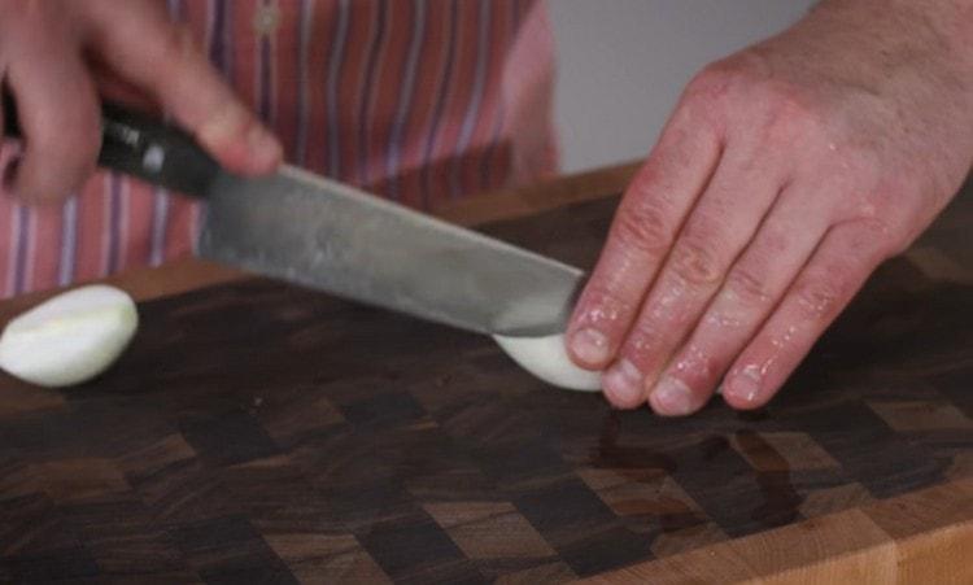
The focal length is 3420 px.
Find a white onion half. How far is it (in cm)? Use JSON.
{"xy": [549, 362], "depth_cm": 120.8}
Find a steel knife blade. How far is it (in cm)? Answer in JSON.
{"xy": [383, 254], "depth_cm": 117.6}
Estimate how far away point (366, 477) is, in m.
1.165
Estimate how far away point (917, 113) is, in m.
1.215
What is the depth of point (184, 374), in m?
1.212
